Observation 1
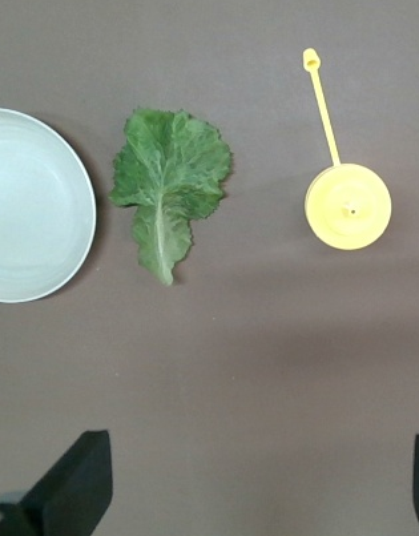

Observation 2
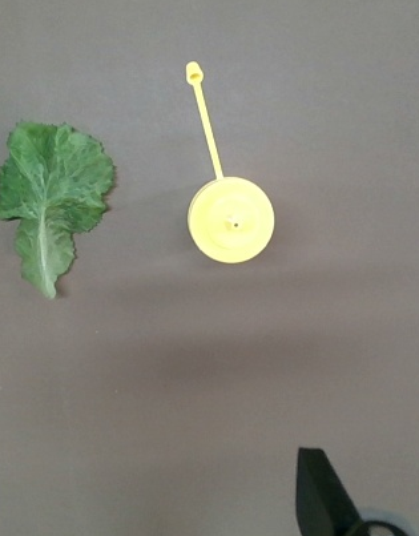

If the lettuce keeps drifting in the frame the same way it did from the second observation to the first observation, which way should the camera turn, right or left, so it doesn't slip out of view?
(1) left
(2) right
(2) right

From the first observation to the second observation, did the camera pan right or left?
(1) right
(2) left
(1) right

